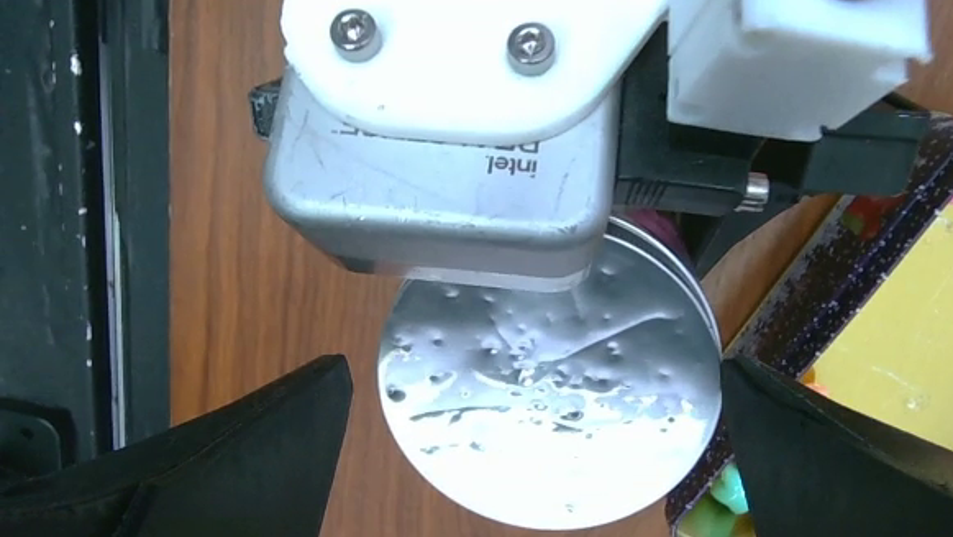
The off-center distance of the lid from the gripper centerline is 4 mm right.
